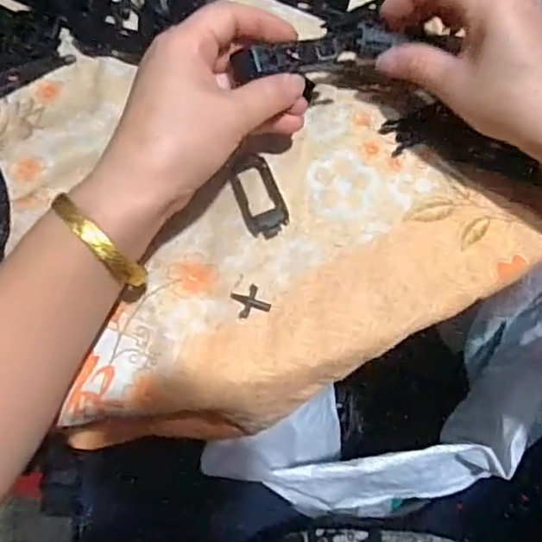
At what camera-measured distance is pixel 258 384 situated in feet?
1.069

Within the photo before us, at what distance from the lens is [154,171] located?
26.0cm

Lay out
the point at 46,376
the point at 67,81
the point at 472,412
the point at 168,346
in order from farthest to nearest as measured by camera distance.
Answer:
the point at 472,412, the point at 67,81, the point at 168,346, the point at 46,376

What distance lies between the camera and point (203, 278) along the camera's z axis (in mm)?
339

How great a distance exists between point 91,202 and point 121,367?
0.335 feet

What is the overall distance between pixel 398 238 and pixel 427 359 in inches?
21.74

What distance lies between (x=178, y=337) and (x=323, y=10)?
0.228 m

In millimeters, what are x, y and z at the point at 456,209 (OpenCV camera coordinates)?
(109, -37, 337)

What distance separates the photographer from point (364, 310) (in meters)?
0.325

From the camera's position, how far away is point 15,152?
0.361 meters

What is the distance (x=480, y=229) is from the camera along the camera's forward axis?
33.2 centimetres

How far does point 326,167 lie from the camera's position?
1.140 feet

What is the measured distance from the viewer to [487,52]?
267 mm

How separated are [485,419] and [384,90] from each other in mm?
346

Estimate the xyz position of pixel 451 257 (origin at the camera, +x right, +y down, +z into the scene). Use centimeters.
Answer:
(10.3, -0.9, 33.1)

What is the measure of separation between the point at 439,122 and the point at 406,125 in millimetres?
20

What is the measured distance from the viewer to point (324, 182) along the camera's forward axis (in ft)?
1.129

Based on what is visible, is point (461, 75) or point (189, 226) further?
point (189, 226)

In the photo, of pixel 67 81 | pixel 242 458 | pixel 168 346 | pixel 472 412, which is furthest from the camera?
pixel 472 412

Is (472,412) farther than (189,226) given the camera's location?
Yes

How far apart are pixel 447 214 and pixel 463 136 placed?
2.04 inches

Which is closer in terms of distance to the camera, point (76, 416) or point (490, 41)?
point (490, 41)

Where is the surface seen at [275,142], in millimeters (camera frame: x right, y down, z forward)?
(3, -77, 343)
